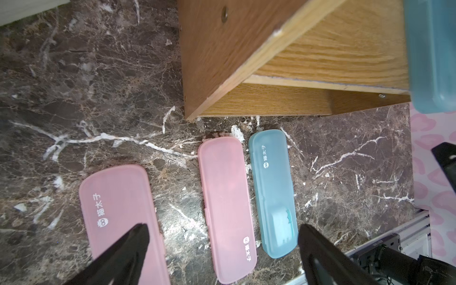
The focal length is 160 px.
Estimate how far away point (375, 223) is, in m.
0.433
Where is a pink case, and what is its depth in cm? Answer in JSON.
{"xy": [220, 154], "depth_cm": 25.3}
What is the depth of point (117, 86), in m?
0.217
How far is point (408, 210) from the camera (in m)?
0.499
